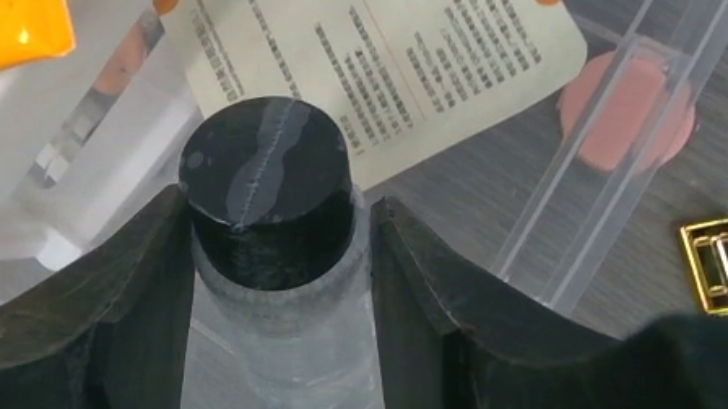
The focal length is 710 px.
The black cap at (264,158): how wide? 27 millimeters
